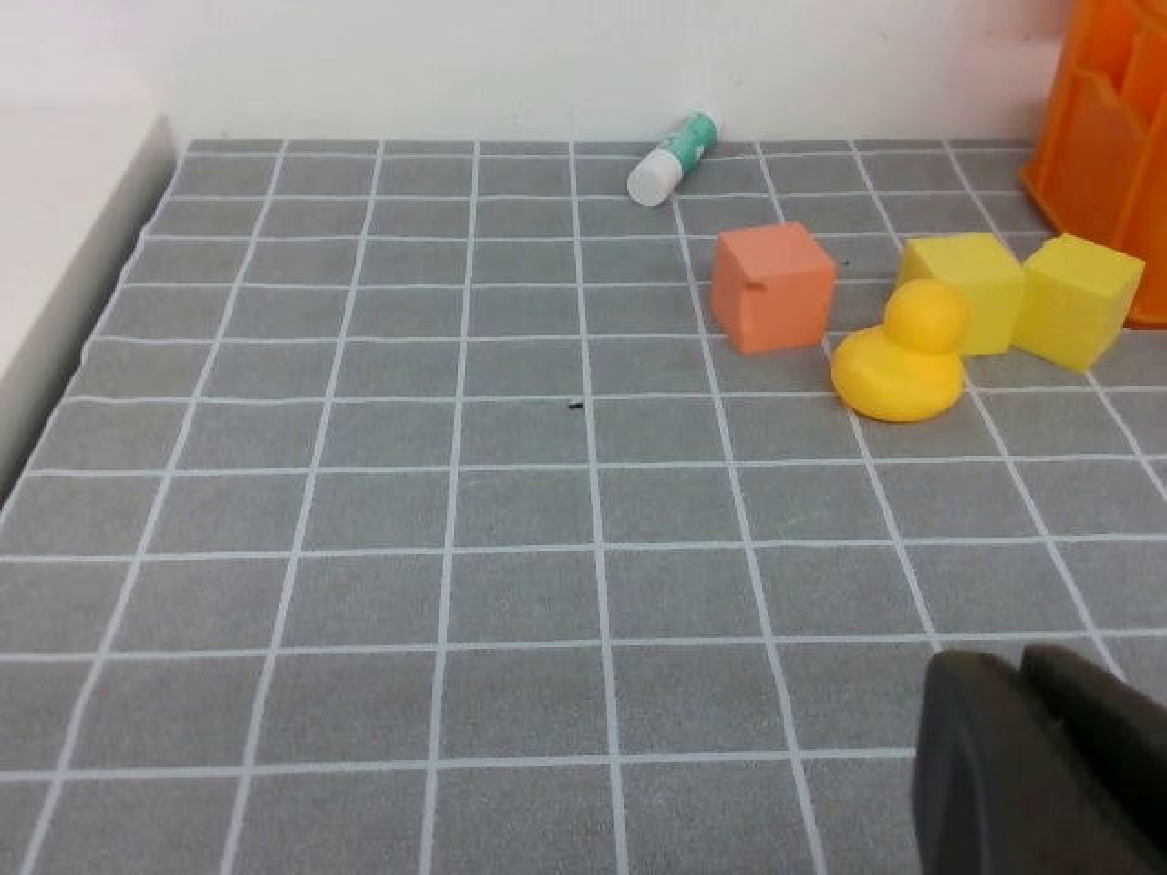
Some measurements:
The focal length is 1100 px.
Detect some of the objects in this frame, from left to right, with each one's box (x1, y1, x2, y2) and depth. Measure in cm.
- white and teal tube: [627, 109, 720, 206]; 58.2 cm
- orange cube: [713, 222, 837, 355]; 45.1 cm
- yellow rubber duck: [831, 279, 968, 423]; 42.3 cm
- yellow cube: [897, 233, 1025, 355]; 44.9 cm
- yellow cube: [1014, 235, 1145, 372]; 44.0 cm
- orange plastic container: [1023, 0, 1167, 328]; 51.9 cm

